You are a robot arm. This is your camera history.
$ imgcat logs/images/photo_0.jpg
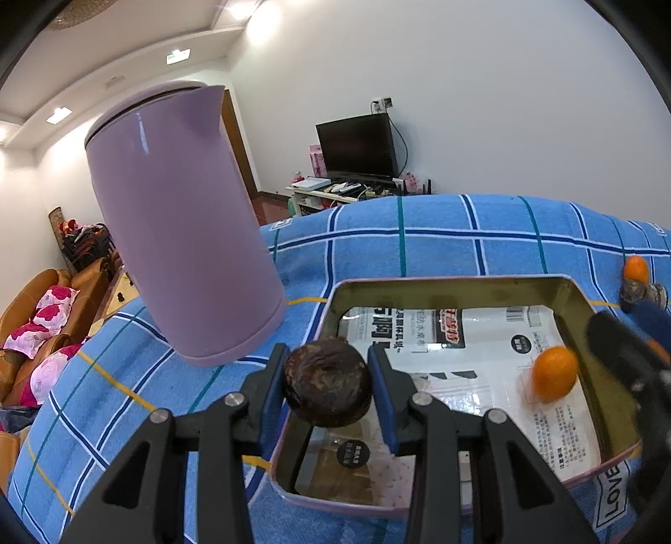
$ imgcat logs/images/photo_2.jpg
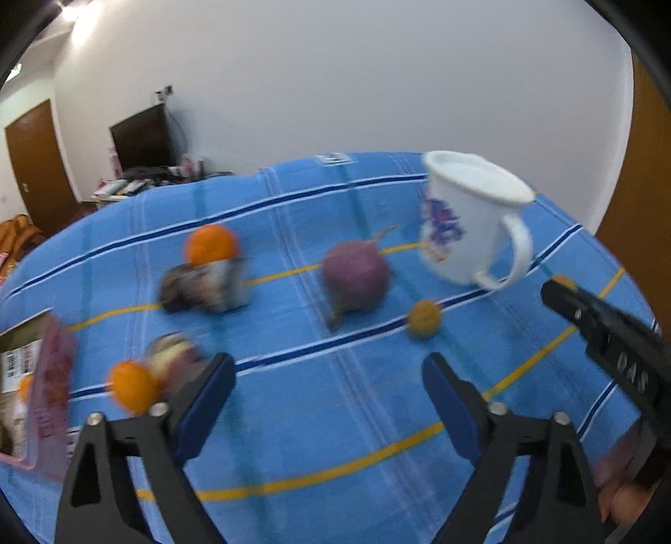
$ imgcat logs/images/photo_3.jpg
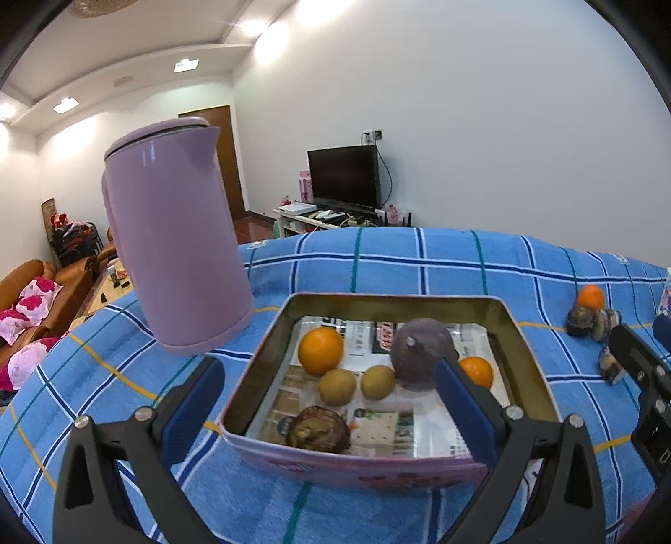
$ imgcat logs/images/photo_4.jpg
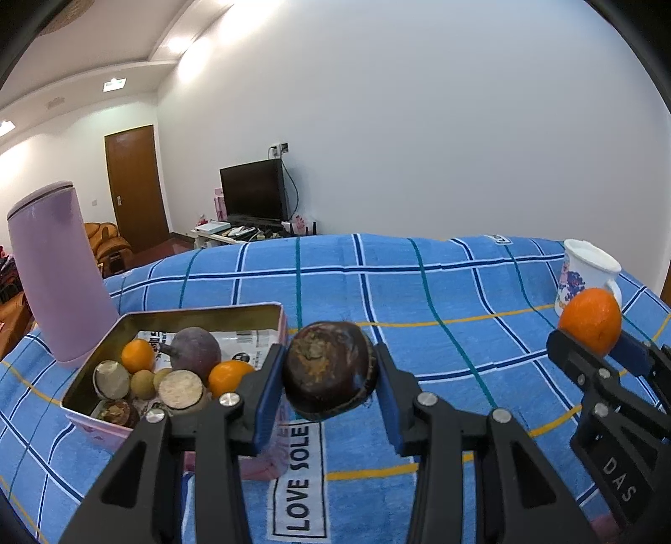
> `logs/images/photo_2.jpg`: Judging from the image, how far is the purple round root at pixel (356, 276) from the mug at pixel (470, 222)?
The straight-line distance between the purple round root at pixel (356, 276) and the mug at pixel (470, 222) is 0.095 m.
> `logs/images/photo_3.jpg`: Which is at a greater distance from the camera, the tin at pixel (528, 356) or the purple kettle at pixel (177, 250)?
Of the pair the tin at pixel (528, 356) and the purple kettle at pixel (177, 250), the one farther out is the purple kettle.
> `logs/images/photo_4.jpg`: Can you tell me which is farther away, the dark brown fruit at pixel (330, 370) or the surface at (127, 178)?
Out of the dark brown fruit at pixel (330, 370) and the surface at (127, 178), the one further from the camera is the surface at (127, 178).
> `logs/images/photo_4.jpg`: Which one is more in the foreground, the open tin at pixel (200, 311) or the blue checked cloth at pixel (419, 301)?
Of the open tin at pixel (200, 311) and the blue checked cloth at pixel (419, 301), nearest the camera position is the open tin.
